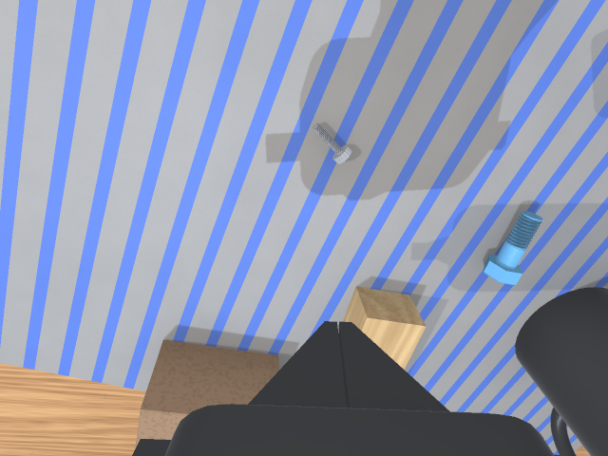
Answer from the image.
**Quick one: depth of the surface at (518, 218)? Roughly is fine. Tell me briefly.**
Measured from the camera, the surface at (518, 218) is 9 inches away.

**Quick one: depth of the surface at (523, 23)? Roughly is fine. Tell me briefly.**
Measured from the camera, the surface at (523, 23) is 7 inches away.

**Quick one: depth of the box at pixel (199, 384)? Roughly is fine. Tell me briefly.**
Measured from the camera, the box at pixel (199, 384) is 9 inches away.

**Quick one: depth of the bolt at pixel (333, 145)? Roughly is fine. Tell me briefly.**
Measured from the camera, the bolt at pixel (333, 145) is 7 inches away.

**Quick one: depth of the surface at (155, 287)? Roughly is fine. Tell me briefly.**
Measured from the camera, the surface at (155, 287) is 9 inches away.

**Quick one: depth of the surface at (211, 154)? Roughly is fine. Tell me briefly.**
Measured from the camera, the surface at (211, 154) is 7 inches away.

